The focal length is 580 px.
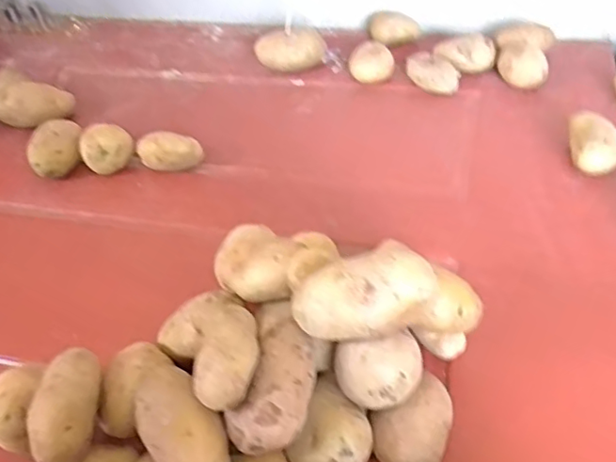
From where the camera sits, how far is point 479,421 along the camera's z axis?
0.444 m

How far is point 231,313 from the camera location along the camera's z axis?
40.4 centimetres

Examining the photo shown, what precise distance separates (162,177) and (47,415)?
0.351 m

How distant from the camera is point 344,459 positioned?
1.246 feet

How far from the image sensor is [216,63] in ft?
2.740

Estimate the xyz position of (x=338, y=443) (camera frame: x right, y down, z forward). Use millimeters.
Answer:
(20, 140, 377)

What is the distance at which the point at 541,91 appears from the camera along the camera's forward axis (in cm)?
71.2

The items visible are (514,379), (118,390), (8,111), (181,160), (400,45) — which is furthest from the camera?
(400,45)

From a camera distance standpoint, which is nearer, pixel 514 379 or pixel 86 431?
pixel 86 431

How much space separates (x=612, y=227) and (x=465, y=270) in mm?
156

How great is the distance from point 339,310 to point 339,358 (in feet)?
0.164

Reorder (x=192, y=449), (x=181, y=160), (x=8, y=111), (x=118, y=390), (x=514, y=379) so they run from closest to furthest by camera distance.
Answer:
(x=192, y=449) → (x=118, y=390) → (x=514, y=379) → (x=181, y=160) → (x=8, y=111)

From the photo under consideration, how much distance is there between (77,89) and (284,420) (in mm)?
634

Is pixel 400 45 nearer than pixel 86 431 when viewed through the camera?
No

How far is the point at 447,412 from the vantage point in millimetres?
415

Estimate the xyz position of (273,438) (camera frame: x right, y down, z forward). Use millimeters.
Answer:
(-22, 131, 363)

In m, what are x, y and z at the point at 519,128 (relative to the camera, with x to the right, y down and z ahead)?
(0.250, -0.121, 0.678)

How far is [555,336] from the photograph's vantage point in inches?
19.26

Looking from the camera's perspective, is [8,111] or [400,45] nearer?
[8,111]

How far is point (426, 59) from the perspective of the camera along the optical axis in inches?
28.78

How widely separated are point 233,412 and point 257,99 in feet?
1.601

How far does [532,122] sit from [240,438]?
1.675ft

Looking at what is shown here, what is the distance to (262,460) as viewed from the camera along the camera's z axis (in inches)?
15.26
